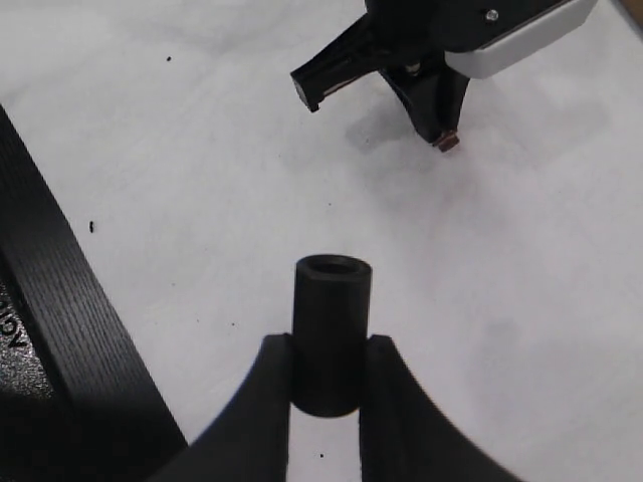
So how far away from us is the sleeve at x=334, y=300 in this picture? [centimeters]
10.4 cm
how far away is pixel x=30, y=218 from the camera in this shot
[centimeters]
34.1 cm
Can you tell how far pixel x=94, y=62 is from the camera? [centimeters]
37.2 cm
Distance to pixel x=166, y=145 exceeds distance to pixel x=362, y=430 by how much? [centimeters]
26.2 cm
